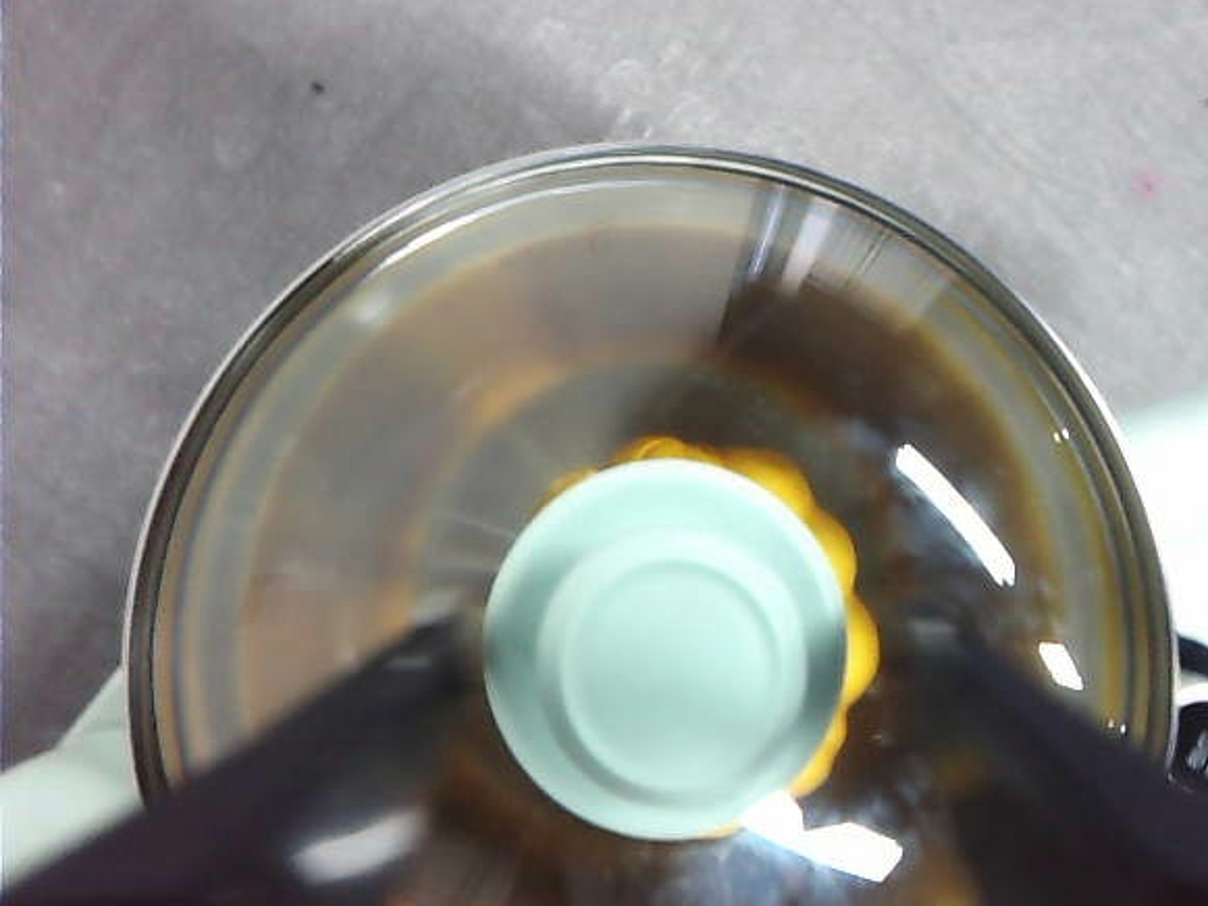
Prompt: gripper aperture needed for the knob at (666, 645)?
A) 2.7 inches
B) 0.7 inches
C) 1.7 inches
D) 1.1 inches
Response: C

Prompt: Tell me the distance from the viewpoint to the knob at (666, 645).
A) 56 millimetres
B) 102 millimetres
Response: B

